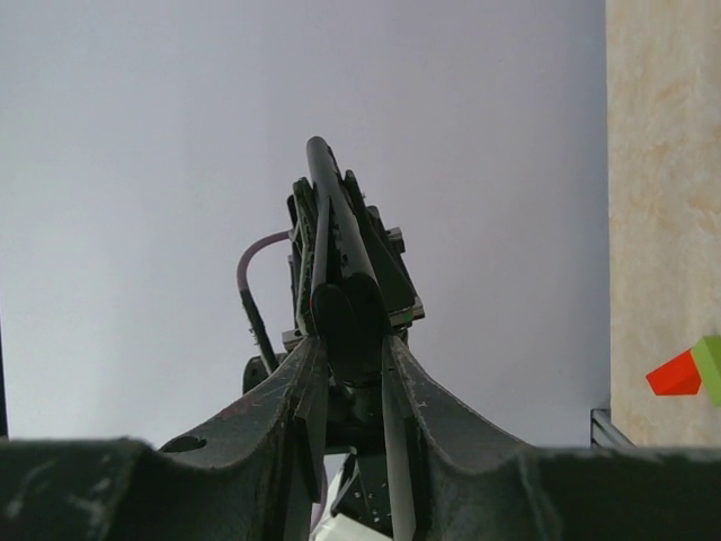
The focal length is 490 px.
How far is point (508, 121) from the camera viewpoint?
667mm

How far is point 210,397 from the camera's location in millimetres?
748

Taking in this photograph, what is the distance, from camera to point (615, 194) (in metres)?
0.580

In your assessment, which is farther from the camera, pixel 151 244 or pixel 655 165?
pixel 151 244

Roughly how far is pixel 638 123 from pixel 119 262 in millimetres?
721

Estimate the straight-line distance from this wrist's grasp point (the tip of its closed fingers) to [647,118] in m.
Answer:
0.488

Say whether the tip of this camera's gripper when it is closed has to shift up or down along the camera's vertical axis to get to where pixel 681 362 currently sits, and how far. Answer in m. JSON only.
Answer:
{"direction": "down", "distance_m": 0.059}

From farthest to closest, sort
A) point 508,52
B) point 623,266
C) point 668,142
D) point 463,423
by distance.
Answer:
point 508,52 > point 623,266 > point 668,142 > point 463,423

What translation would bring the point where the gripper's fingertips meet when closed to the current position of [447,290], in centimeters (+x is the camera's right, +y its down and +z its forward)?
(12.6, 0.7, 54.4)

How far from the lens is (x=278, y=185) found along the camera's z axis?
712 millimetres

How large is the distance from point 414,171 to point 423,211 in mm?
57

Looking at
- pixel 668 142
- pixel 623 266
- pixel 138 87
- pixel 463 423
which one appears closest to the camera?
pixel 463 423

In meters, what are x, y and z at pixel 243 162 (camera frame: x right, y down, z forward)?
(-0.170, -0.157, 0.716)

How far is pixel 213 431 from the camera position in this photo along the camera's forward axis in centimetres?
7.6

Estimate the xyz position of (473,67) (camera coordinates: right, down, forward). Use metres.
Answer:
(0.156, -0.280, 0.669)

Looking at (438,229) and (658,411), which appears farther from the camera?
(438,229)

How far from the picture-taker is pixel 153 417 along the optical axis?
76.2 centimetres

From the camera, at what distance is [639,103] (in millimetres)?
511

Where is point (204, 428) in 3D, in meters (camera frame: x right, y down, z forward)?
(-0.025, 0.025, 0.078)

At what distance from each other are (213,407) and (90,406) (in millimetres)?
205

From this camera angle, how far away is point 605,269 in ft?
2.177

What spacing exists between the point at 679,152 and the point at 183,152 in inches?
24.74

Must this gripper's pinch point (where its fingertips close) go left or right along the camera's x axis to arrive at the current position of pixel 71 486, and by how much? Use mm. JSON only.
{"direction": "left", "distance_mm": 17}

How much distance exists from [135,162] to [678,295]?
0.721 metres

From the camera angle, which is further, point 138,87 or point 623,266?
point 138,87

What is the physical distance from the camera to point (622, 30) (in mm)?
544

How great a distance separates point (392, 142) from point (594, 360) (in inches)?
16.41
